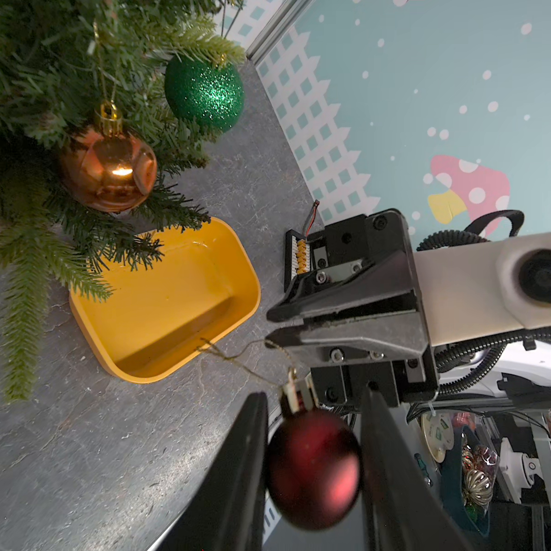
How wide is the amber-copper bauble near (x=109, y=163), for grasping purposes? Use centimeters. Return JSON.
=> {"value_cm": 4.4}
the depth at the yellow tub? Use centimeters. Return JSON.
=> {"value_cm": 48.3}
Longest visible extent of the glittery green round bauble near (x=204, y=88)? Use centimeters. Return JSON.
=> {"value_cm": 5.3}
Checking: how far is the amber-copper bauble near (x=109, y=163) from my camera right now? Use centimeters. Return JSON.
=> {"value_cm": 15.4}
Which of the tiny dark red bauble near (x=314, y=456) or the glittery green round bauble near (x=204, y=88) is the shorter distance from the camera? Return JSON.
=> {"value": "tiny dark red bauble"}
